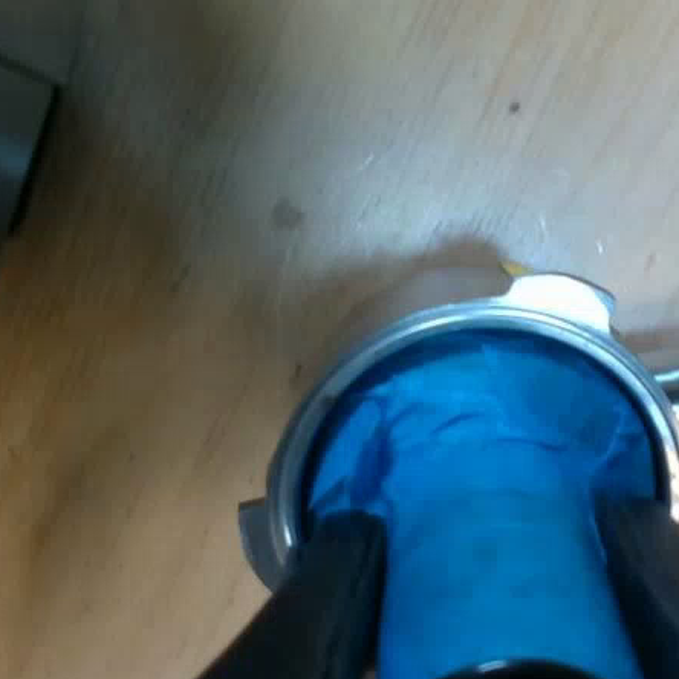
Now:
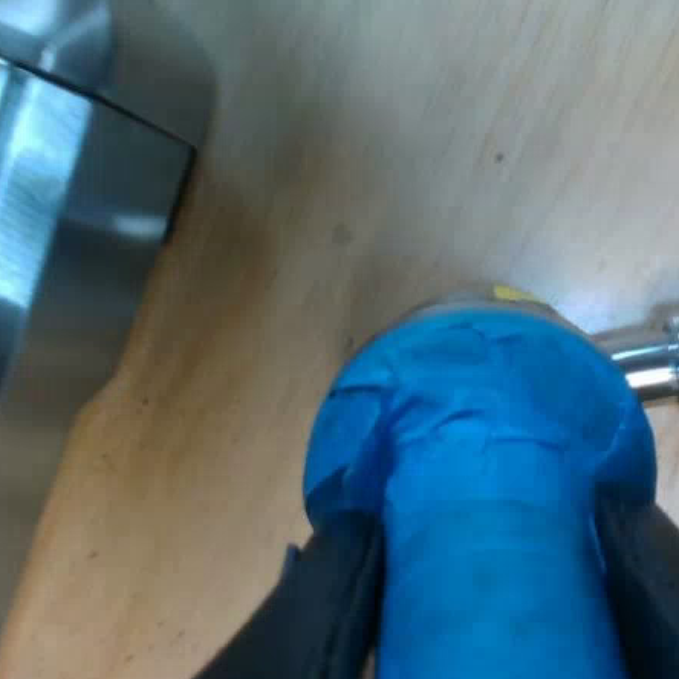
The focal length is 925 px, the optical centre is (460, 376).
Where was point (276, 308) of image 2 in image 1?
[187, 321]
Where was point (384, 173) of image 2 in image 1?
[349, 125]
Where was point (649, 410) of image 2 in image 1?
out of view
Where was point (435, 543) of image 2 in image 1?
moved
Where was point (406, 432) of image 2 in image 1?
moved
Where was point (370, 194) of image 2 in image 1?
[328, 156]
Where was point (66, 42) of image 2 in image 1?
out of view
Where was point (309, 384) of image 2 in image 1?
[239, 430]
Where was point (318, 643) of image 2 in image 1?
on the gripper
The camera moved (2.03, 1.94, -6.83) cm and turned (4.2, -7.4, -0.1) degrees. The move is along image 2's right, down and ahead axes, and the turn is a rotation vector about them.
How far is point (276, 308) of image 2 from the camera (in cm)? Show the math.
Match in image 1: (187, 321)
Lens distortion: small
Corrected for the turn = (187, 321) rotated by (-4.2, 7.4, 0.1) degrees = (313, 389)
Disparity in y = 389 - 308 = 81 px
Pixels from centre = 389 - 376 = 13 px
Depth = (focal length × move down - pixels from centre × move ahead) / disparity = (925 × 1.94 - 13 × (-6.83)) / 81 = (1794.5 - (-88.79)) / 81 = 1883.29 / 81 = 23.3 cm
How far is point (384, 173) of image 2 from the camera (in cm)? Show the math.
Match in image 1: (349, 125)
Lens distortion: small
Corrected for the turn = (349, 125) rotated by (-4.2, 7.4, 0.1) degrees = (470, 198)
Disparity in x = 470 - 384 = 86 px
Pixels from centre = 470 - 460 = 10 px
Depth = (focal length × move right - pixels from centre × move ahead) / disparity = (925 × 2.03 - 10 × (-6.83)) / 86 = (1877.75 - (-68.3)) / 86 = 1946.05 / 86 = 22.6 cm
